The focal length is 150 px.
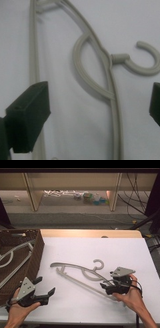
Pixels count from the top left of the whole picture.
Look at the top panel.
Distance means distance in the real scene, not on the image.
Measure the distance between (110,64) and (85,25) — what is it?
0.088m

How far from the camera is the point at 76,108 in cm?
16.9

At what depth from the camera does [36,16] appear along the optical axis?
258 millimetres

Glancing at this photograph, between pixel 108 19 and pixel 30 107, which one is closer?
pixel 30 107

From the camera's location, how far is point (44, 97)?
0.089 metres

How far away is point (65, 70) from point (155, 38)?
0.550 ft

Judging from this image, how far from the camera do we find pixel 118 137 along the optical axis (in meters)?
0.146

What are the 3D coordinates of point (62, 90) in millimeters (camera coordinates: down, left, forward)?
(13, 22, 182)

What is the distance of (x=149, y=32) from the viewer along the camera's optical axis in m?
0.252

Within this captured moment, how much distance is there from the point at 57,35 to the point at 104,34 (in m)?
0.079

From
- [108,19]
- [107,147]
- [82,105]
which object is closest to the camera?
[107,147]

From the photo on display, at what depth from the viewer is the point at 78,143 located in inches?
5.85

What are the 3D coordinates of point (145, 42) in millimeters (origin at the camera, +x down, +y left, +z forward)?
(-60, -106, 229)

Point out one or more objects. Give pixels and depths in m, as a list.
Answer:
- hook (158, 61): 0.210 m

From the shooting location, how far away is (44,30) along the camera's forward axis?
242 mm

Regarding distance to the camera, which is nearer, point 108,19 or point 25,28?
point 25,28

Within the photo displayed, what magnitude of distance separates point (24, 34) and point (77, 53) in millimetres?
97

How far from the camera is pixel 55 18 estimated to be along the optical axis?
26.0 cm
